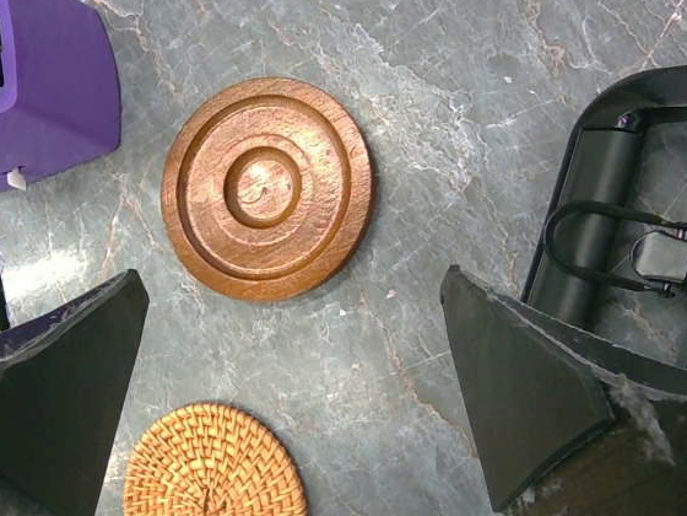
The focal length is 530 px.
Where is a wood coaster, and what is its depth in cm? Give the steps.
Location: (266, 193)
Edges: (267, 79), (267, 300)
Span in the image = 300 - 79 = 221 px
Real span: about 10.8 cm
Depth = focal length * real span / span in the image = 530 * 10.8 / 221 = 25.9 cm
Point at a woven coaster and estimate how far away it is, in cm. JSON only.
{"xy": [207, 466], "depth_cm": 25.6}
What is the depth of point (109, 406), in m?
0.121
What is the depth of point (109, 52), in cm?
30.5
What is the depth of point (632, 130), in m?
0.199
